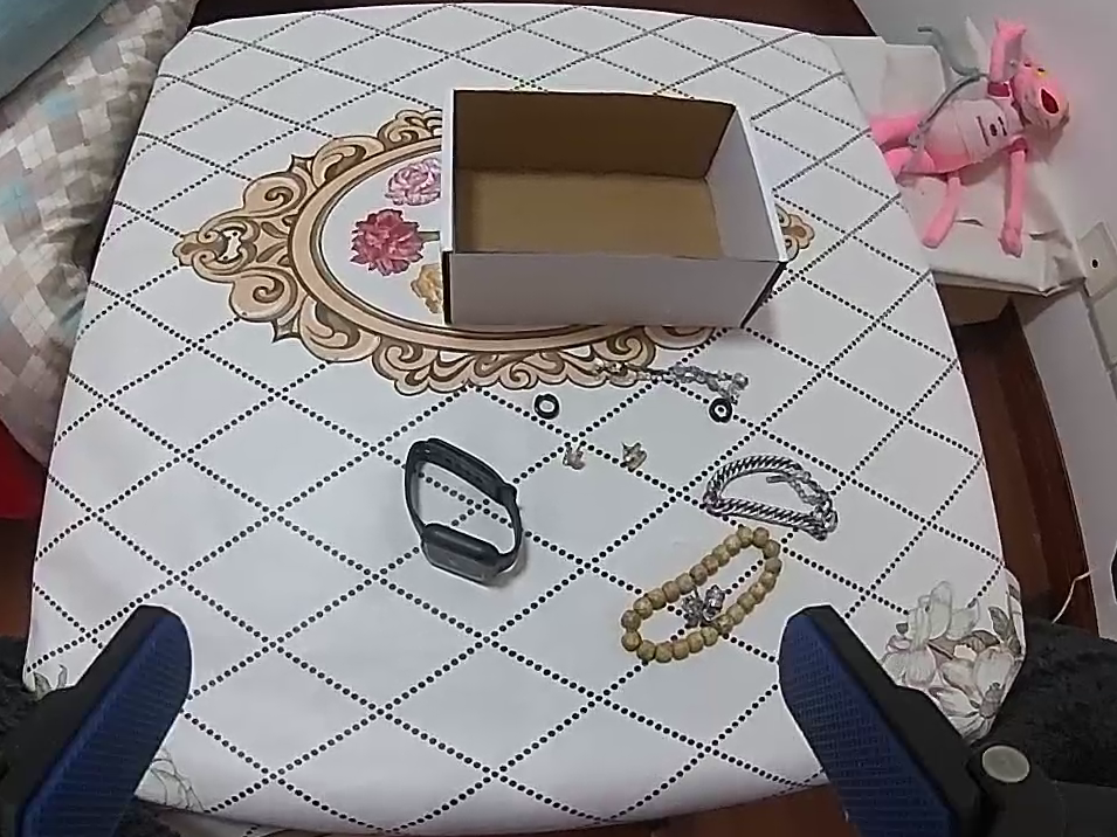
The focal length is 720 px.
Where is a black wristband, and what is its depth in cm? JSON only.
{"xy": [452, 548], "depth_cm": 32.9}
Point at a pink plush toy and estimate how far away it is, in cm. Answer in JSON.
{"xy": [1024, 105], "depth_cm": 67.6}
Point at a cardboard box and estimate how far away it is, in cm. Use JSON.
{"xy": [588, 206], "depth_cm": 43.9}
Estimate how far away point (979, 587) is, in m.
0.347
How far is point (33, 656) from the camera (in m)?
0.320
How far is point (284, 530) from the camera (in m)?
0.357
